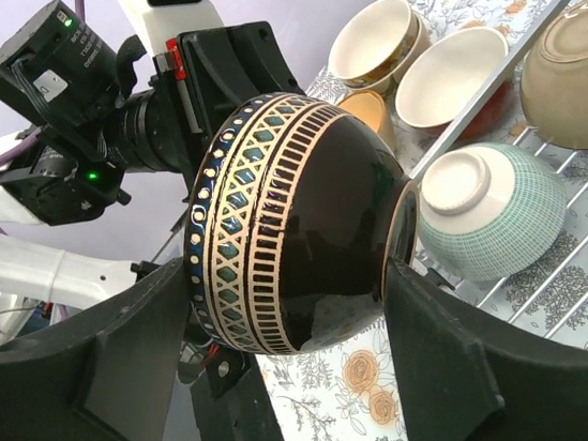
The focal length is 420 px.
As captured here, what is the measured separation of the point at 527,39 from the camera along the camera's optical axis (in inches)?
12.39

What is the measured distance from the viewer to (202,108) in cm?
21.3

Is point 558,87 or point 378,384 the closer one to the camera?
point 558,87

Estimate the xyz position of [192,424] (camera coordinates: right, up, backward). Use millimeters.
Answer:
(-133, -267, -552)

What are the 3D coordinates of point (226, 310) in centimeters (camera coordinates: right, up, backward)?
(-2.2, -3.0, -13.9)

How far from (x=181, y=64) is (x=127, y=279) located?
0.36 meters

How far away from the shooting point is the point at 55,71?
0.23m

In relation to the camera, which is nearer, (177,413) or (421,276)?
(421,276)

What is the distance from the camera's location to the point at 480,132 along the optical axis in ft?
1.33

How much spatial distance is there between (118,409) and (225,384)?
48.4 cm

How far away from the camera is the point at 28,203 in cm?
32.2

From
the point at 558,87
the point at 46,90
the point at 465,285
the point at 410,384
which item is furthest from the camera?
the point at 465,285

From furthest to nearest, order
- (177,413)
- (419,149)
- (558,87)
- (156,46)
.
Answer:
(177,413), (419,149), (558,87), (156,46)

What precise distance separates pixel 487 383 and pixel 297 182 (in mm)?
83

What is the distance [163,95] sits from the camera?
217 millimetres

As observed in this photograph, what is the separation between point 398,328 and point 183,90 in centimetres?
16.2

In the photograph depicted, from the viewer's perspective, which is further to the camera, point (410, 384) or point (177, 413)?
point (177, 413)

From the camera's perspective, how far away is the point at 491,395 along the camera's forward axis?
0.07 m

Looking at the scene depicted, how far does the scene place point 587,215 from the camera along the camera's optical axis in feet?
1.06

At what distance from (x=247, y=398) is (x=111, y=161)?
0.33 meters

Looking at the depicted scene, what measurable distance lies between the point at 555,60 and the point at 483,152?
7.3 cm

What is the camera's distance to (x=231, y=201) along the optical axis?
0.13 m

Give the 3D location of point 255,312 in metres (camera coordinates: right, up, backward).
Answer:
(-0.012, -0.030, -0.137)
